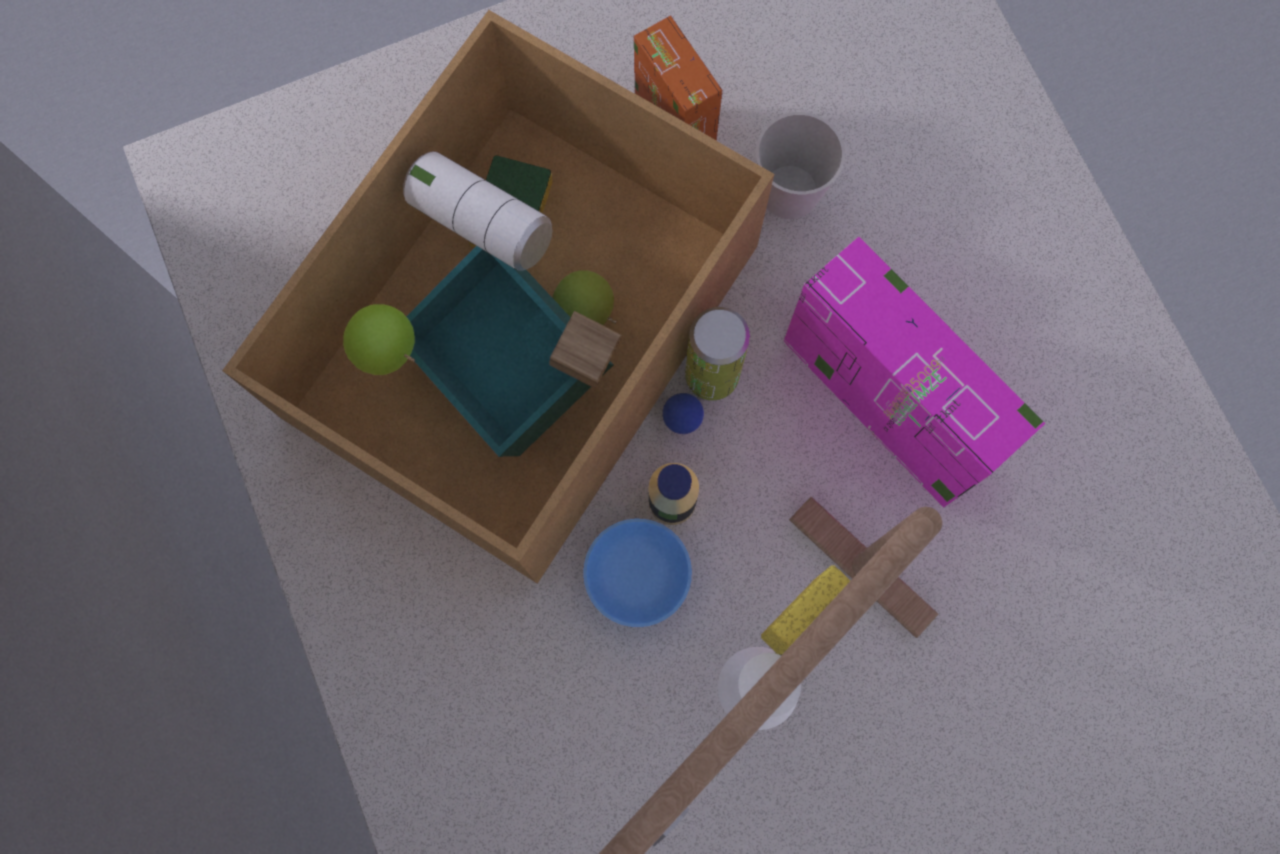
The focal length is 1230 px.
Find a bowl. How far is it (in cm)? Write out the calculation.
Position in the image: (637, 572)
Opposite edges: (583, 573), (691, 573)
Apparent span = 691 - 583 = 108 px
Real span ≈ 10.0 cm
Distance from the camera = focal length * real span / apparent span = 1230 * 10.0 / 108 = 113.9 cm
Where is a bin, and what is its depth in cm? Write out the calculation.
Position in the image: (495, 351)
Opposite edges: (439, 283), (560, 415)
Apparent span = sqrt((560 - 439)^2 + (415 - 283)^2) = 179 px
Real span ≈ 16.5 cm
Distance from the camera = focal length * real span / apparent span = 1230 * 16.5 / 179 = 113.4 cm
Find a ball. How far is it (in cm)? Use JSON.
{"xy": [683, 413], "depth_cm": 115.7}
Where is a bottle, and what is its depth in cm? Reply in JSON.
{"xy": [673, 493], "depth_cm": 107.0}
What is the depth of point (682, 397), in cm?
116.4
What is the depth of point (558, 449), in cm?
118.7
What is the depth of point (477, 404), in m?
1.164
